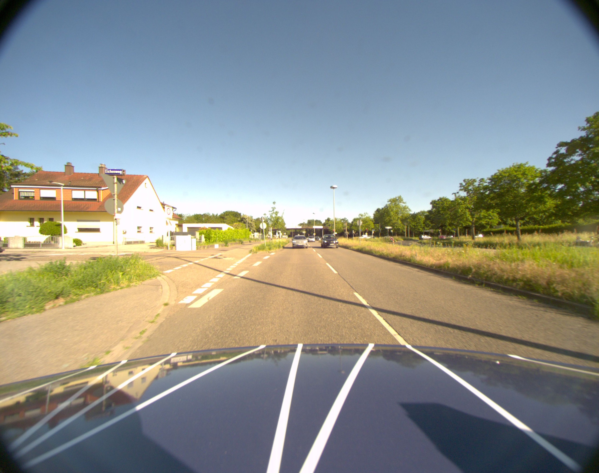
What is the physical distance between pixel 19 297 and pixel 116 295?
60.6 inches

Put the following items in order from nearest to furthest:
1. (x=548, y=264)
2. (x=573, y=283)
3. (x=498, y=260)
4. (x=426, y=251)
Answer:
(x=573, y=283) → (x=548, y=264) → (x=498, y=260) → (x=426, y=251)

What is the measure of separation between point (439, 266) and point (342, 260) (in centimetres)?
564

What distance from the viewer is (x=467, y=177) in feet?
119

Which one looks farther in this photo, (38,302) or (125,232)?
(125,232)

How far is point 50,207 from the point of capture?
1870cm

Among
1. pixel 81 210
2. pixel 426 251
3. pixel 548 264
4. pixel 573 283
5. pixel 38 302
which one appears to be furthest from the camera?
pixel 81 210

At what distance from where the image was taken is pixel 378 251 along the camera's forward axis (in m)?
15.2

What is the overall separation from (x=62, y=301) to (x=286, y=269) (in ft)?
23.6

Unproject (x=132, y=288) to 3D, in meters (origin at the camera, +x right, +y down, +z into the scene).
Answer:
(-4.86, 1.44, 6.08)

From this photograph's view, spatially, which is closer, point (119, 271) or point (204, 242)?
point (119, 271)

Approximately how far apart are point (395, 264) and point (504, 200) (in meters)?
27.1

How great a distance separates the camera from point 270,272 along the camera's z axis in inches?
366

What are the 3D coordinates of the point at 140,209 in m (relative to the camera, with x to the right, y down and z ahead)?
(-17.30, -3.17, 22.67)

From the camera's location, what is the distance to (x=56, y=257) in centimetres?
1183

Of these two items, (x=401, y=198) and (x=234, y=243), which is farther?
(x=401, y=198)

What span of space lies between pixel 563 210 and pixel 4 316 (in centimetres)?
3855

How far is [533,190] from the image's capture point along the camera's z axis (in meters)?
23.2

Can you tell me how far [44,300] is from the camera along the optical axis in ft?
13.6

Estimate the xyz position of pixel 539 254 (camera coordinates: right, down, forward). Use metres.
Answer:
(7.47, 0.49, 6.57)

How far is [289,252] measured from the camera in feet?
64.5

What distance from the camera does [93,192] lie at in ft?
64.9

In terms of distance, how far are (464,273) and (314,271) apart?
17.5 ft
